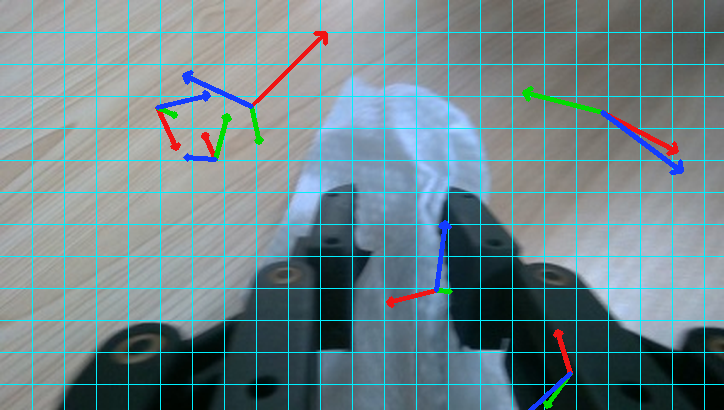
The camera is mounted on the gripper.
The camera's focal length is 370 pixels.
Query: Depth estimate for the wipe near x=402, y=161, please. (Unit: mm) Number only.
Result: 100
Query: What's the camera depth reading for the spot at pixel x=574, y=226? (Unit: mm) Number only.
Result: 131
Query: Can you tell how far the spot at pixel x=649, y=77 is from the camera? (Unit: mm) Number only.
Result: 154
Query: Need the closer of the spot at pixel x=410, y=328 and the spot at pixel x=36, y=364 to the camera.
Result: spot at pixel x=410, y=328
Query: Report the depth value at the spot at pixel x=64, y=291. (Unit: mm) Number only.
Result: 123
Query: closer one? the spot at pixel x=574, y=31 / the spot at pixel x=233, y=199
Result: spot at pixel x=233, y=199
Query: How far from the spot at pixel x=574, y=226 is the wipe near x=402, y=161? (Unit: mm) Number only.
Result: 74
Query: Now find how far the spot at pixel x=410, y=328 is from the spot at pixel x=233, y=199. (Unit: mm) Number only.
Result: 83
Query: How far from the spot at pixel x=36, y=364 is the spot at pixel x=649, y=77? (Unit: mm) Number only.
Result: 249
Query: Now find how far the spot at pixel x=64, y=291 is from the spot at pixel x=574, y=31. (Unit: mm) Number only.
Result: 225
